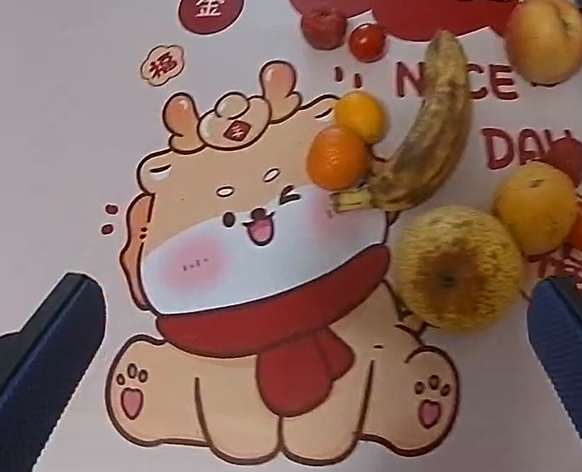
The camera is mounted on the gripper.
**Question:** Does the small red fruit @ (570, 156) lie beyond 200mm of the camera? Answer in JSON.
**Answer:** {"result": true}

**Question:** Can you tell me which is farther away, the spot at (249, 163) or the spot at (271, 469)? Answer in JSON.
**Answer:** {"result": "spot at (249, 163)"}

**Question:** Estimate, in the real 3D scene, the distance from the small red fruit @ (570, 156) to the spot at (521, 118). Give it in millimetres. Answer in JSON.
**Answer:** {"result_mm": 57}

**Question:** Say the depth of the spot at (147, 170). Give it in millimetres. Answer in JSON.
**Answer:** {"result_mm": 350}

**Question:** Please tell me the depth of the spot at (416, 33) as seen from the camera. Give it in millimetres. Answer in JSON.
**Answer:** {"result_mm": 372}

**Question:** Now find how far the spot at (249, 163) is from the spot at (416, 33). Give it in millimetres. Answer in JSON.
**Answer:** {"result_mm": 165}

**Question:** If you stretched a string from the spot at (147, 170) straight to the spot at (271, 469), how long would it be in millimetres? Answer in JSON.
**Answer:** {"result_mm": 210}

